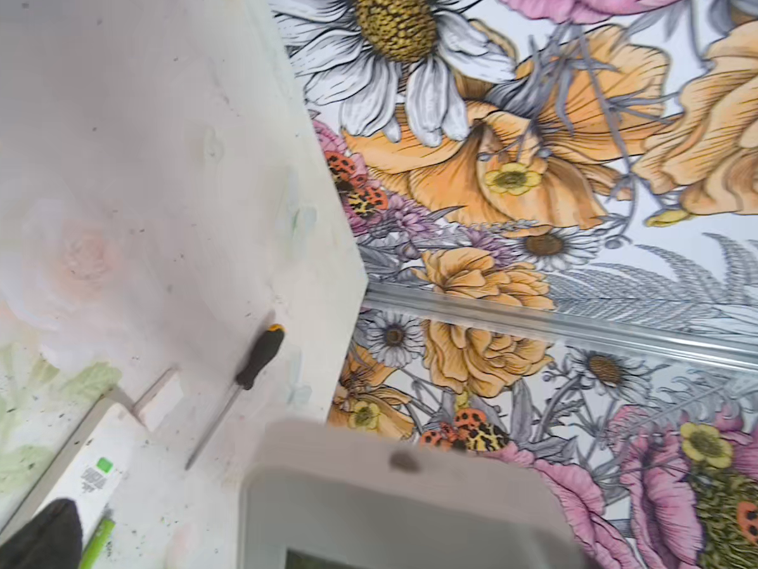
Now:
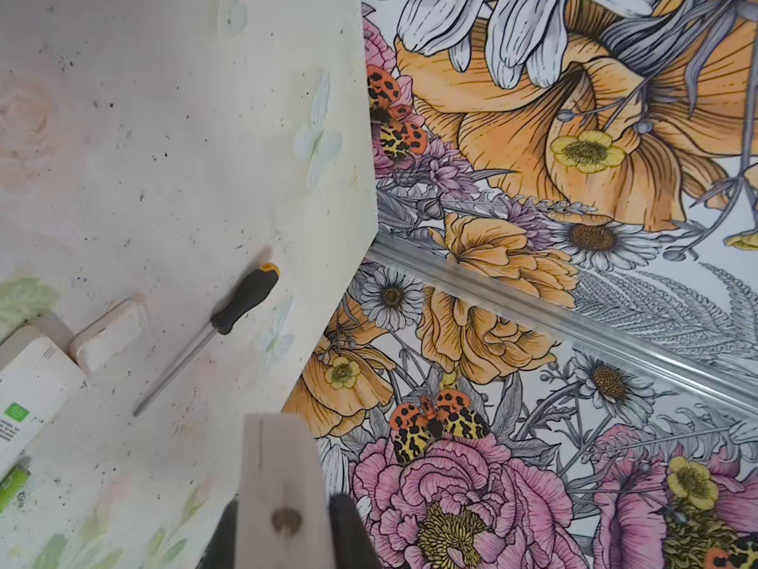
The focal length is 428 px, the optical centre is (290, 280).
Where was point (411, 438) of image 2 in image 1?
hidden
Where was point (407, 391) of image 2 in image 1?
[426, 419]
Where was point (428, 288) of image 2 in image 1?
[424, 321]
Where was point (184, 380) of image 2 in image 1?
[222, 436]
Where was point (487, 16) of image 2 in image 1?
[402, 101]
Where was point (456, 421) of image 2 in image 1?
[477, 437]
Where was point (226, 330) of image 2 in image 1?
[249, 386]
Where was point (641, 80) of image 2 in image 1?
[527, 121]
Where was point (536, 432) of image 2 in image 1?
[552, 431]
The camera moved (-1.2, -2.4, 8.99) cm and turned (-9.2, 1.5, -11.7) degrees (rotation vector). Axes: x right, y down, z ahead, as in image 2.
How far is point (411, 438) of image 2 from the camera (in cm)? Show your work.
In image 1: hidden, so can't triangulate
Estimated depth: about 71.8 cm
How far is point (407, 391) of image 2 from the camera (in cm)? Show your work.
In image 1: (426, 419)
Lens distortion: small, but non-square pixels can throw off triangulation
Estimated depth: about 75.0 cm
